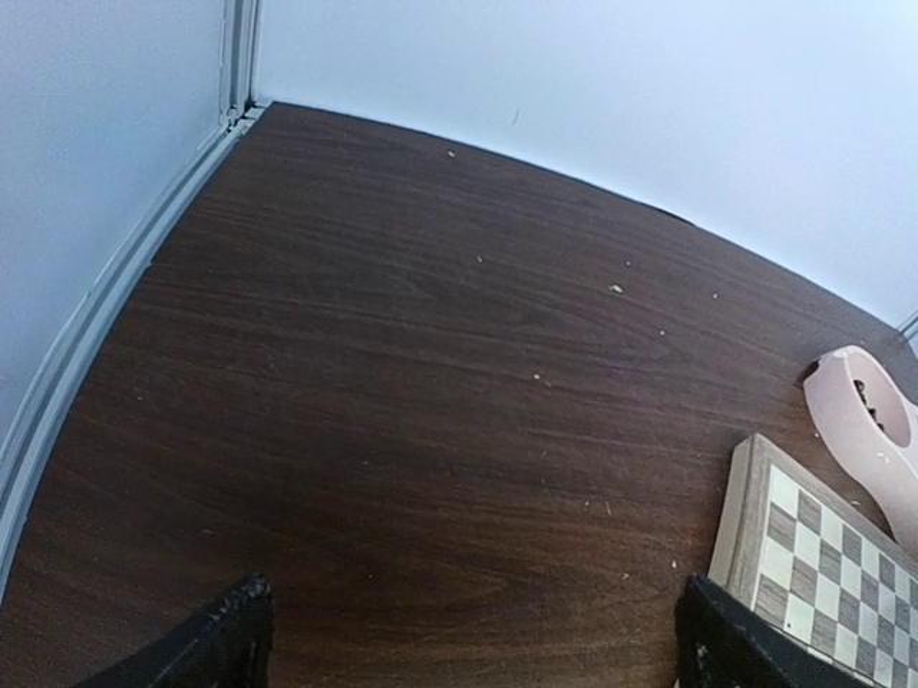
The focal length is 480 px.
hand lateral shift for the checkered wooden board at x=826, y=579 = right: 25.2 centimetres
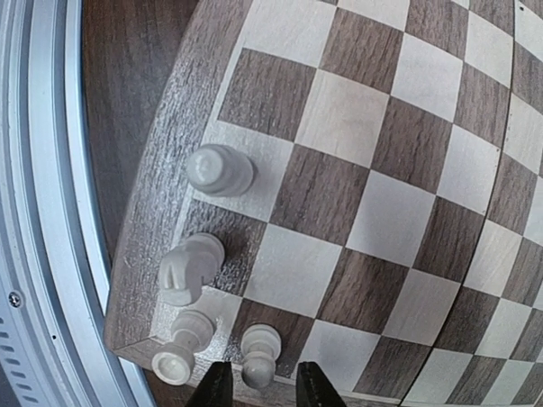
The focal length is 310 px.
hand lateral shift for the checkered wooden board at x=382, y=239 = right: 4.5 centimetres
